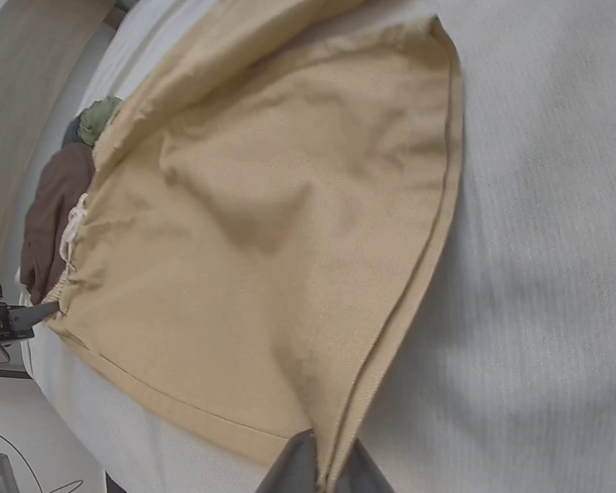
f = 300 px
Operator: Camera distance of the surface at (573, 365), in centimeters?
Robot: 7.8 cm
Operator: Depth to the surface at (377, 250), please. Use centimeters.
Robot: 11.6 cm
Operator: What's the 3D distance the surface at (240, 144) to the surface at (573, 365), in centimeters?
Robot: 21.4 cm
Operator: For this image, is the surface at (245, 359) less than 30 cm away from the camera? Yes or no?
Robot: Yes
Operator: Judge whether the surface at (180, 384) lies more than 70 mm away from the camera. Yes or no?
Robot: Yes
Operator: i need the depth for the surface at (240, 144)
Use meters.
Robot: 0.195 m
